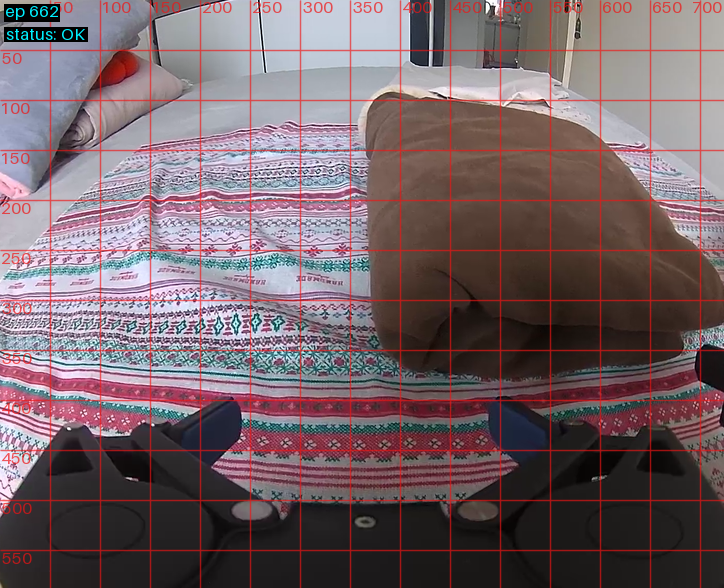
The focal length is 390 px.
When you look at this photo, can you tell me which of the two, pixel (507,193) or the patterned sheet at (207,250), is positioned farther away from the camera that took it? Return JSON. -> {"result": "patterned sheet at (207,250)"}
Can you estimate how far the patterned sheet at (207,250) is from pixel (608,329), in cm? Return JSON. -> {"result_cm": 35.9}
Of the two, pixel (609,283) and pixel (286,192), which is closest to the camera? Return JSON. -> {"result": "pixel (609,283)"}
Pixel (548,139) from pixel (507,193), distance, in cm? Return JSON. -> {"result_cm": 15.5}
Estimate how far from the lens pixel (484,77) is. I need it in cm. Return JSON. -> {"result_cm": 108.8}
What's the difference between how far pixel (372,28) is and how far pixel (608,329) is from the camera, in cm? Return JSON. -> {"result_cm": 156.7}
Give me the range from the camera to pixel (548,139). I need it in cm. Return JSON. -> {"result_cm": 32.7}
